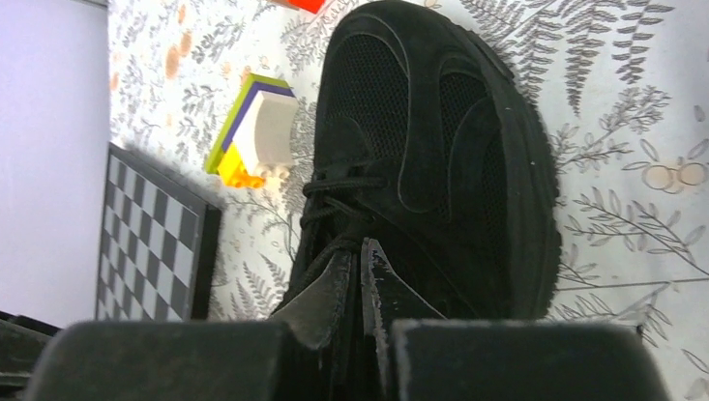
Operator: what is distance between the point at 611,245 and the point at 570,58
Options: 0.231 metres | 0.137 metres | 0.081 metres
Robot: 0.081 metres
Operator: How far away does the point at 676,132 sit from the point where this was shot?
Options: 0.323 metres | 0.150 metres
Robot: 0.150 metres
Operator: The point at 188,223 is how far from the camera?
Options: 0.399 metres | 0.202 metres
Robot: 0.399 metres
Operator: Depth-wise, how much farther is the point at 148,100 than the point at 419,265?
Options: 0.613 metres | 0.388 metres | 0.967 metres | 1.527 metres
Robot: 0.388 metres
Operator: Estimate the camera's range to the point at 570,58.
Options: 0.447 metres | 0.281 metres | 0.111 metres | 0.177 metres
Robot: 0.177 metres
